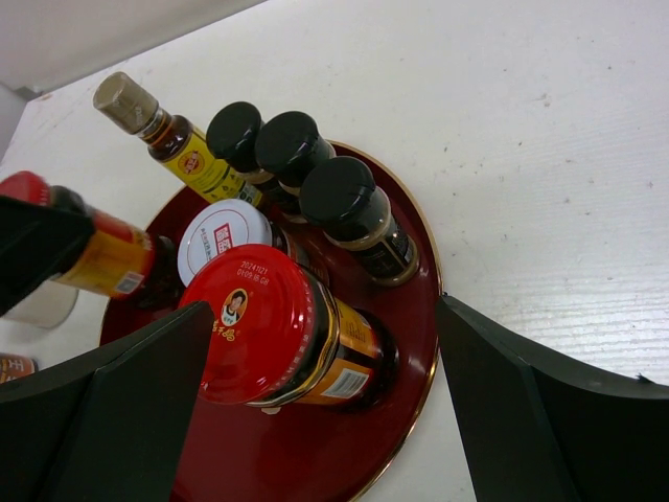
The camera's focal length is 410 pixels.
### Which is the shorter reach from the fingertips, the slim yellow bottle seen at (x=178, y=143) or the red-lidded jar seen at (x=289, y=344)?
The red-lidded jar

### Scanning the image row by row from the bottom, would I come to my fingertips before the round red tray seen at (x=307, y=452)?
No

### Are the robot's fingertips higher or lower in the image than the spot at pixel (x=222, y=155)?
Lower

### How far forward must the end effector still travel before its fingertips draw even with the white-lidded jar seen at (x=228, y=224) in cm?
8.8 cm

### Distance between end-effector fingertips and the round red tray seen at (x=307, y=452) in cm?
16.5 cm

